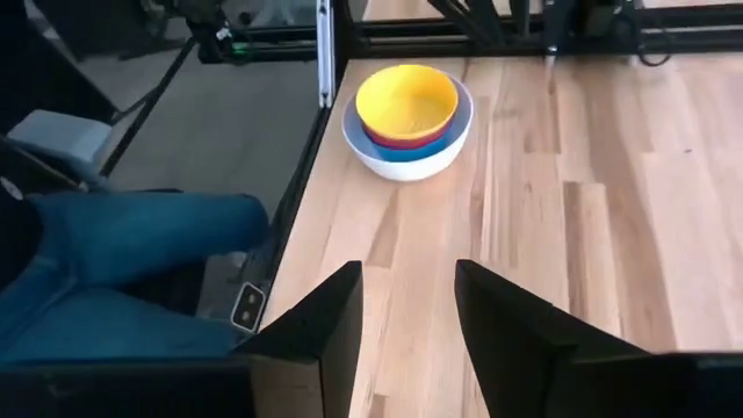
### How far forward until the jaws are level with the nested bowls at (405,105)? Round it. Don't use digits.
Thirty-nine centimetres.

